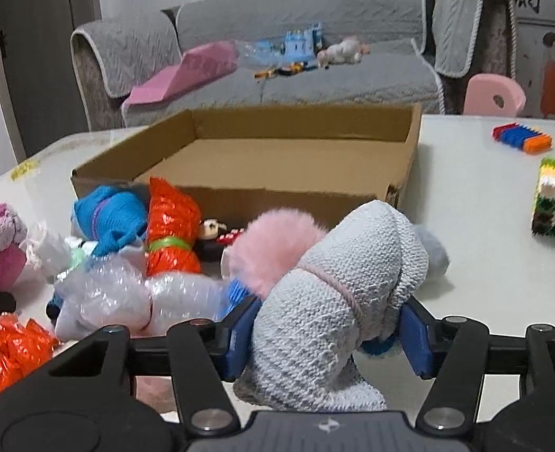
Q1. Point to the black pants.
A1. Can't see any black pants

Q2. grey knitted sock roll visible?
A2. Yes

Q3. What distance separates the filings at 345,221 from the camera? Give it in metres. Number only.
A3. Filings not found

